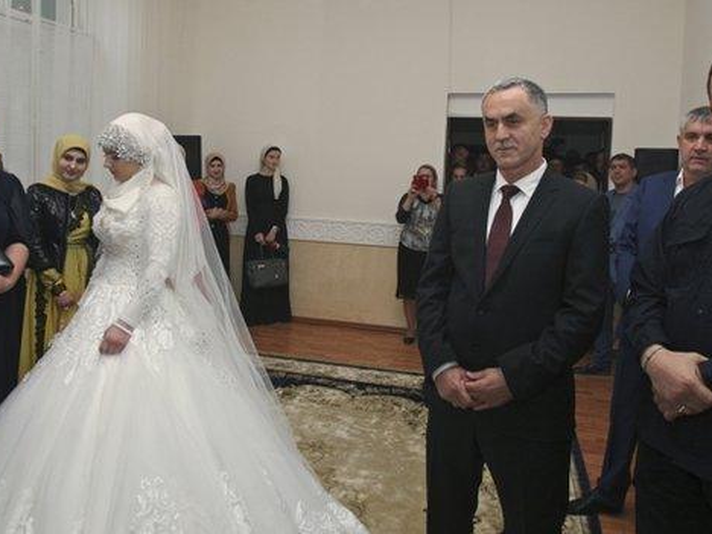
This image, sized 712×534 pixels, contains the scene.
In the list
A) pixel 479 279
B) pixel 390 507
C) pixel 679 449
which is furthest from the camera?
pixel 390 507

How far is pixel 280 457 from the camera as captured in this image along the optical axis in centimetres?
218

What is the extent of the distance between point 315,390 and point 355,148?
284cm

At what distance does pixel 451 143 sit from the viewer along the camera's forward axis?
19.9 feet

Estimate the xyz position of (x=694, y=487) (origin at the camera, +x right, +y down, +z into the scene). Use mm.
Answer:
(753, 491, 1437)

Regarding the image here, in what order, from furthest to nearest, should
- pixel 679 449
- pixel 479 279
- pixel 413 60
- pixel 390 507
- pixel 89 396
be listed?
pixel 413 60 > pixel 390 507 > pixel 89 396 > pixel 479 279 > pixel 679 449

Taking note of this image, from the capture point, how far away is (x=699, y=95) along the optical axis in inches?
178

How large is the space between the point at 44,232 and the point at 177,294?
1.34 m

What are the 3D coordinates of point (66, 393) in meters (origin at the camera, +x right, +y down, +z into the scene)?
(-0.93, 0.40, 2.07)

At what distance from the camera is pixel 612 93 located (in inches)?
218

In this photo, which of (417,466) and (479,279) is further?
(417,466)

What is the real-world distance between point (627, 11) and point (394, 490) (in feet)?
15.1

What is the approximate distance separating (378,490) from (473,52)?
170 inches

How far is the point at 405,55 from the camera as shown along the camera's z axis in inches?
236

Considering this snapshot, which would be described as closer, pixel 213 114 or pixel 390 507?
pixel 390 507

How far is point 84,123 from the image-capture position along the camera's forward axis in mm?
5284

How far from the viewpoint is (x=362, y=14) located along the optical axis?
610cm

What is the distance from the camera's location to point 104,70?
18.0ft

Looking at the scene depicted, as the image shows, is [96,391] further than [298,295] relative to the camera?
No

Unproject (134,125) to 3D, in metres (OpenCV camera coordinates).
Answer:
(-0.79, -0.51, 2.32)

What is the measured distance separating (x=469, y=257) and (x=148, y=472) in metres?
1.12

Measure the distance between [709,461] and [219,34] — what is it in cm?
630

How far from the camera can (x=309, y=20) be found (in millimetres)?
6280
